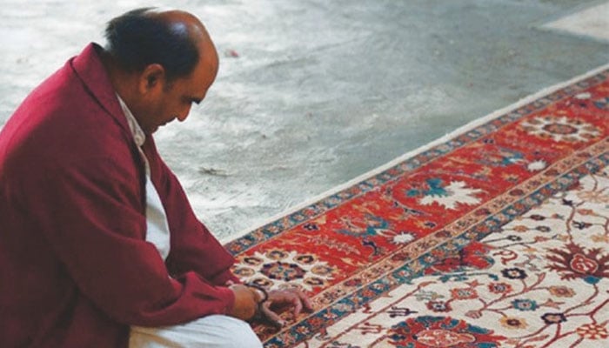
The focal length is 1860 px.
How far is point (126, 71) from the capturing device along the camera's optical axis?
143 inches

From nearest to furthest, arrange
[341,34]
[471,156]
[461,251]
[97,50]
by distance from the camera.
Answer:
[97,50] → [461,251] → [471,156] → [341,34]

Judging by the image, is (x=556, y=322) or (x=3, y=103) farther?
(x=3, y=103)

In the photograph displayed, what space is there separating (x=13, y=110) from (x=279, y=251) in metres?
2.48

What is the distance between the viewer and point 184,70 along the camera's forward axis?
3.62 meters

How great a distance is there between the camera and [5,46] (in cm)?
934

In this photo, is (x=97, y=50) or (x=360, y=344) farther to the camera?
(x=360, y=344)

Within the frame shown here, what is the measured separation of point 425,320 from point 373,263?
0.60 meters

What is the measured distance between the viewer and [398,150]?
23.4ft

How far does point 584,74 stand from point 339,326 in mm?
4096

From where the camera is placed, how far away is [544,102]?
26.2 feet

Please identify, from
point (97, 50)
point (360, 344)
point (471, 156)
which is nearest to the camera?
point (97, 50)

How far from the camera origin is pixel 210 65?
3681mm

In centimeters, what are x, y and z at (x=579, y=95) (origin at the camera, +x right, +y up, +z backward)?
(121, 35, -815)

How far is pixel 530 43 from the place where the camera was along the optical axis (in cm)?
963

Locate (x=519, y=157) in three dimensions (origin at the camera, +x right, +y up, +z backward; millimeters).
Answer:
(803, 63, -6920)

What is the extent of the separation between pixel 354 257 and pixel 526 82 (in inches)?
124

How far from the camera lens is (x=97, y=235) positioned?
356cm

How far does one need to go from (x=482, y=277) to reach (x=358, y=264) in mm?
391

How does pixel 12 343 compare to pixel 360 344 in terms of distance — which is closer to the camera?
pixel 12 343

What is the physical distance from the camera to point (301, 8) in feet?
35.6

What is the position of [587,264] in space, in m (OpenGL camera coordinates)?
(0.84, -0.27, -5.48)

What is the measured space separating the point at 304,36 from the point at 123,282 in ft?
20.5
